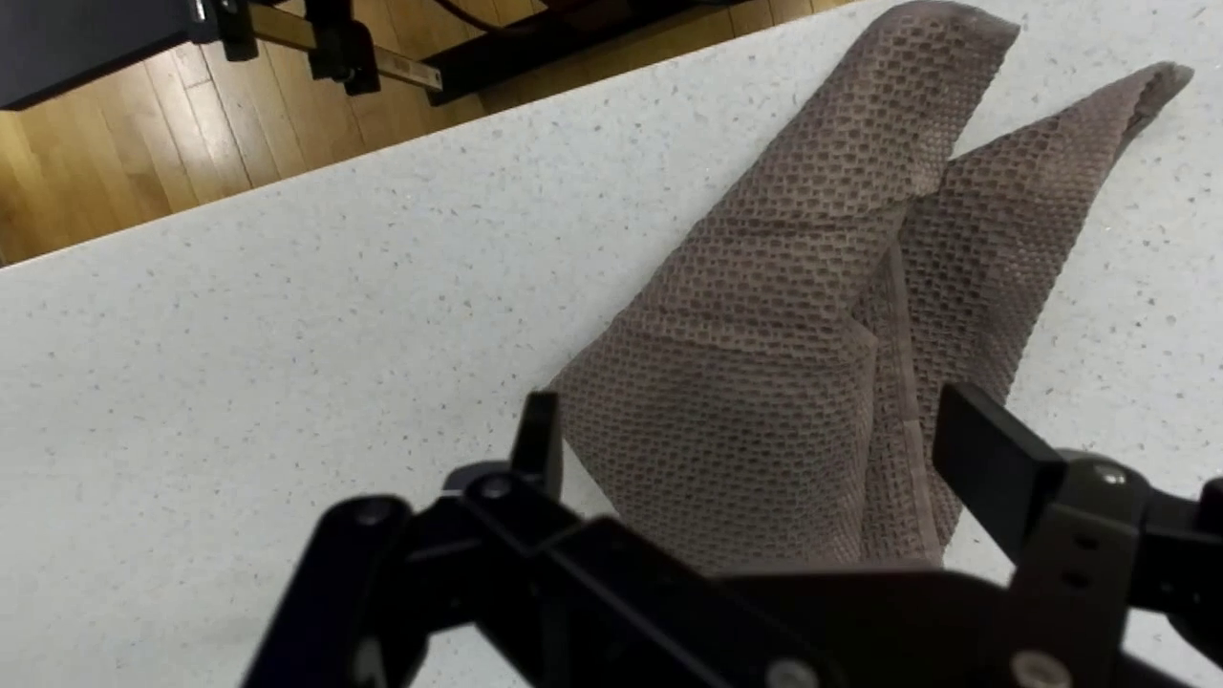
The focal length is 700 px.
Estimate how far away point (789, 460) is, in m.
0.258
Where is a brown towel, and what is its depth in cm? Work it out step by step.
Pixel: (749, 393)
Edges: (718, 202), (1017, 358)
Apparent size = √((1017 − 718)² + (358 − 202)²) = 337 px
True size ≈ 12.7 cm
Depth = focal length × true size / apparent size = 700 × 12.7 / 337 = 26.4 cm
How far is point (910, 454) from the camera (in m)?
0.274
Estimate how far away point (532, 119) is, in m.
0.288
